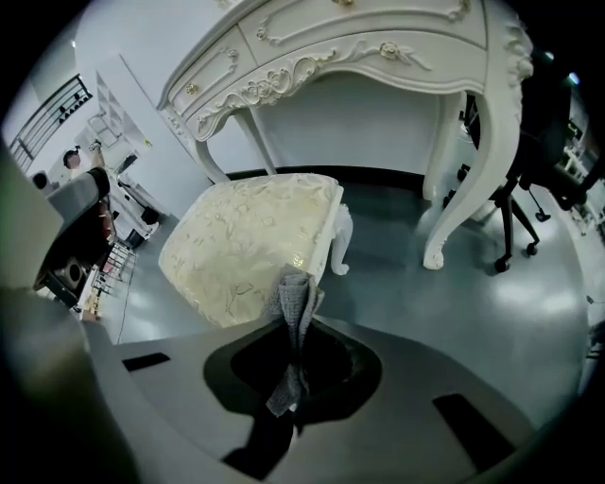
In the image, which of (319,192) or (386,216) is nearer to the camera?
(319,192)

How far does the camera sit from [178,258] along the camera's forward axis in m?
0.20

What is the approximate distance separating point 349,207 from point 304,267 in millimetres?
630

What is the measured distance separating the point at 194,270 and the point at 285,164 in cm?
91.3

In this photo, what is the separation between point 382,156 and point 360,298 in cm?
65.5

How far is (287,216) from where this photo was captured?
16.4 centimetres

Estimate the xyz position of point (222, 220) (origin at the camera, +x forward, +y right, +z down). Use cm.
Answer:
(20.1, -11.8, -3.6)

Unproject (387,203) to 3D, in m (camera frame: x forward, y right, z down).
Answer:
(0.628, 0.429, -0.201)

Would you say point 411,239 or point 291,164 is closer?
point 411,239

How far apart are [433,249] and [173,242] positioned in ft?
2.34

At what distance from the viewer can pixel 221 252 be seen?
6.61 inches

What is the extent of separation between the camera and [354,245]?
0.58 metres

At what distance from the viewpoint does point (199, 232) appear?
21.0 cm

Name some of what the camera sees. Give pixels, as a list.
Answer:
- white dressing table [378,58]

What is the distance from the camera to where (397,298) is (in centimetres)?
43.3

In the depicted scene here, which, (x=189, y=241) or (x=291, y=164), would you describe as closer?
(x=189, y=241)

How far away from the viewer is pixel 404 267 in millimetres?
471

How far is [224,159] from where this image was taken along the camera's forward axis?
1046mm
